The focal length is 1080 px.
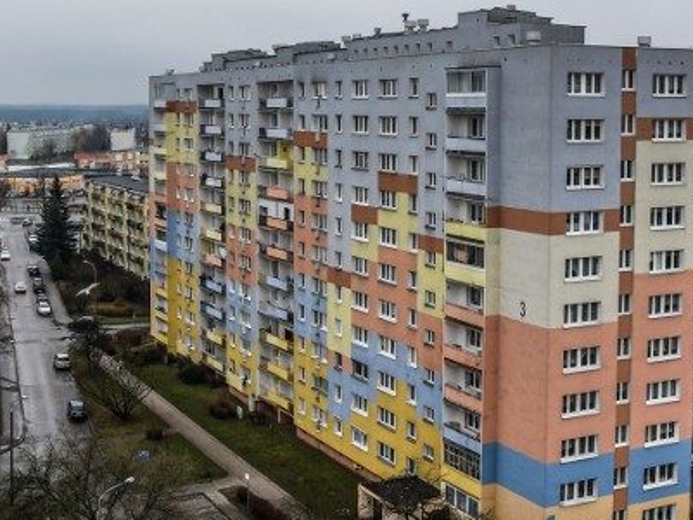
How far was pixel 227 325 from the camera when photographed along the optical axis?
6803 cm

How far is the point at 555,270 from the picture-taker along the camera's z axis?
38.5 meters

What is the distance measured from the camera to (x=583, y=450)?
39.7m

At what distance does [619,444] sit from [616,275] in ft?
21.3

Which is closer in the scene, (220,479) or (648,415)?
(648,415)

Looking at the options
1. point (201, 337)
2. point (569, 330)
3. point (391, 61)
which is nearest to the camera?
point (569, 330)

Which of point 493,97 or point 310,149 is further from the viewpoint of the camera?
point 310,149

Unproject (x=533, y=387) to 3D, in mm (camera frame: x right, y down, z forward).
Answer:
(6866, 4703, 39464)

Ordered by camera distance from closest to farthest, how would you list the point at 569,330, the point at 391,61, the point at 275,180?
the point at 569,330, the point at 391,61, the point at 275,180

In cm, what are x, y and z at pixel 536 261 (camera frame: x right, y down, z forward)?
(688, 6, 3888)

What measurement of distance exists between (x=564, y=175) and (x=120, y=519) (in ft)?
72.0

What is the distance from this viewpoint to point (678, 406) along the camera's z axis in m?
41.9

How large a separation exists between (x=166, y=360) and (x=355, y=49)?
27.4m

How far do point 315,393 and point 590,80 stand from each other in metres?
24.3

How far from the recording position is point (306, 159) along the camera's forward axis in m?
56.4

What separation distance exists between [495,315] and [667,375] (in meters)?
7.24

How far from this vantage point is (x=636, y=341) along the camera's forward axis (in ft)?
134

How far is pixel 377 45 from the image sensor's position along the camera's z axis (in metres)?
60.1

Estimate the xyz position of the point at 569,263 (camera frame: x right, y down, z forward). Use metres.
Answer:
(8.07, 0.12, 38.82)

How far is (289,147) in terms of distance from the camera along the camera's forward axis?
2323 inches

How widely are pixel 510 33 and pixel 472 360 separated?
15.3 metres

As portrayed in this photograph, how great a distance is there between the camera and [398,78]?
157ft

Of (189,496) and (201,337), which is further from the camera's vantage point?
(201,337)
